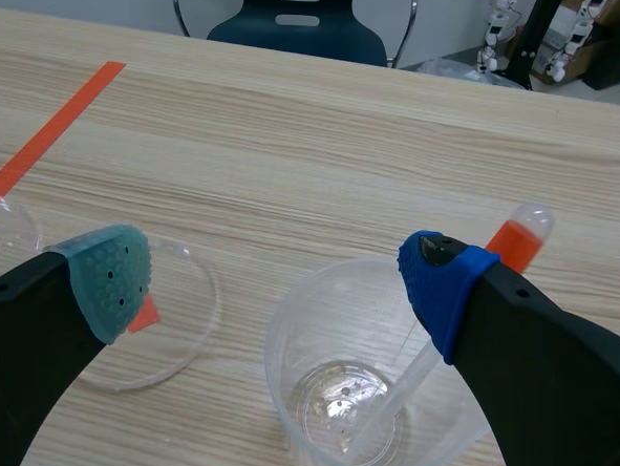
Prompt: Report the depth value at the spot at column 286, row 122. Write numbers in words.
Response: Thirty-five centimetres.

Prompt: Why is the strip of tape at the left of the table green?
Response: The strip of tape on the table is actually orange-red, not green.

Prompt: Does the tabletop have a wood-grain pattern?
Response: Yes, the tabletop has a light wood-grain pattern.

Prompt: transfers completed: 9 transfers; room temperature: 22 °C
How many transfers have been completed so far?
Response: So far, 9 transfers have been completed.

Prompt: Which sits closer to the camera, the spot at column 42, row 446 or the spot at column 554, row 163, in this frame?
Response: The spot at column 42, row 446.

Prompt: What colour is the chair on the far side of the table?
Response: The chair is dark blue.

